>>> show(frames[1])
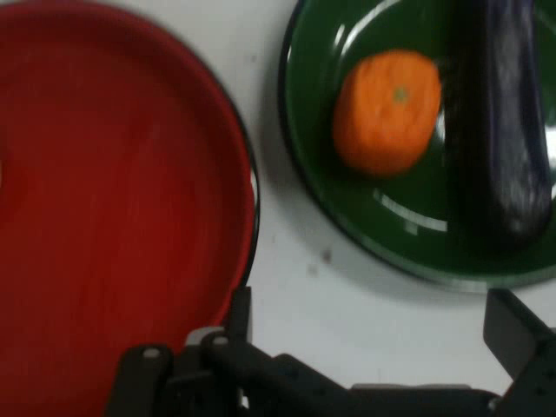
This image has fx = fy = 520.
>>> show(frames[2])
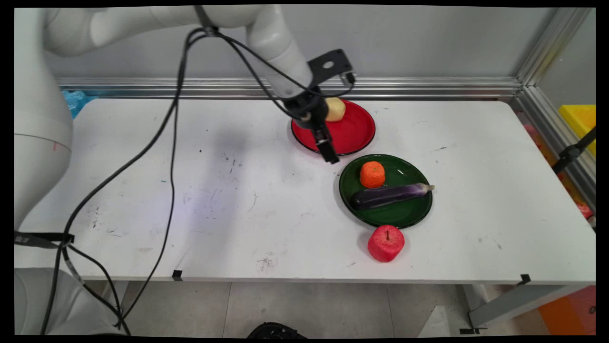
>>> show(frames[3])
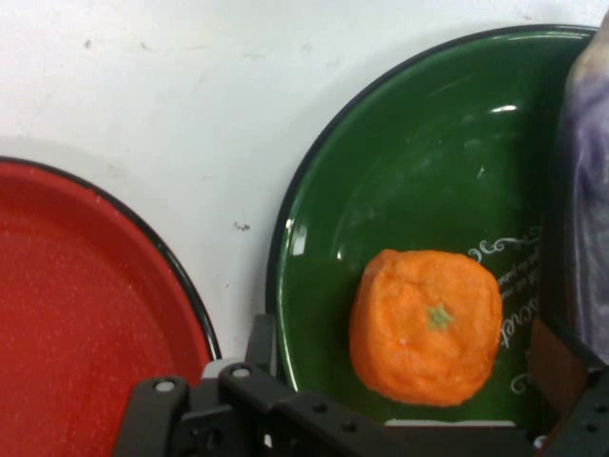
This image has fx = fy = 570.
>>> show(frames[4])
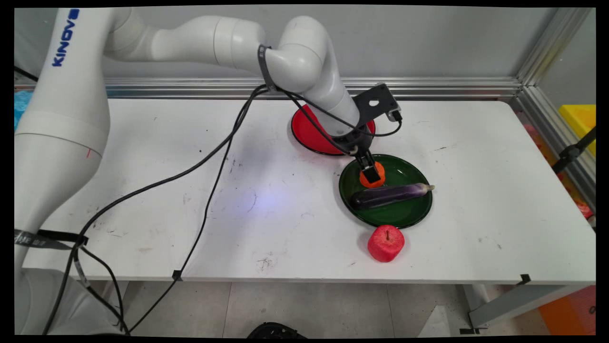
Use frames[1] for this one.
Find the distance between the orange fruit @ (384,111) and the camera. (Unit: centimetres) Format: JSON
{"value_cm": 27.6}

